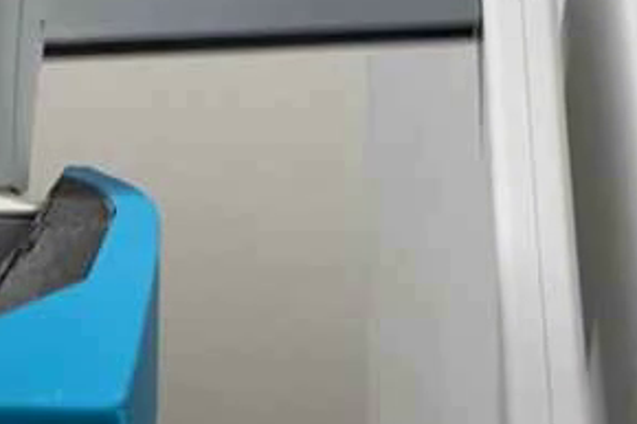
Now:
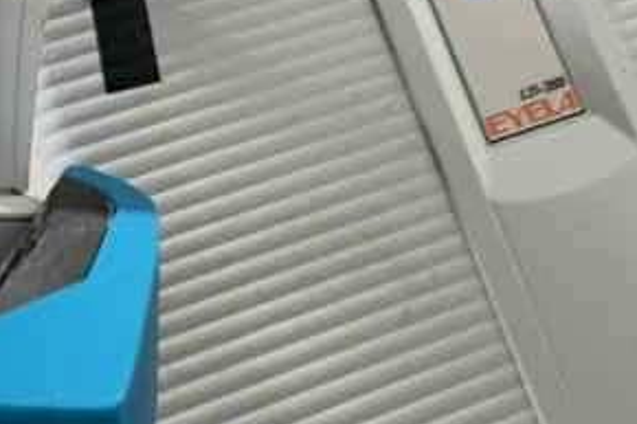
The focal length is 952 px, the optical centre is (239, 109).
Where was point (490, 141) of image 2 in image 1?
out of view
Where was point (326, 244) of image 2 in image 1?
out of view
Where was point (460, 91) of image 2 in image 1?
out of view
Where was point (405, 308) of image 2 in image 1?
out of view
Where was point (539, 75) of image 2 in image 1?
out of view
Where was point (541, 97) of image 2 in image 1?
out of view
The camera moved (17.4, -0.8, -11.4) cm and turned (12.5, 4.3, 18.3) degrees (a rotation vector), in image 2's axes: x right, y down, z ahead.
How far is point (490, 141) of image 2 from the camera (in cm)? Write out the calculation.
Same point in image 1: out of view, so can't triangulate
Estimated depth ≈ 33.6 cm
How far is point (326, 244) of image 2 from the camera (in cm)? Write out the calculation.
Same point in image 1: out of view, so can't triangulate
Estimated depth ≈ 31.7 cm
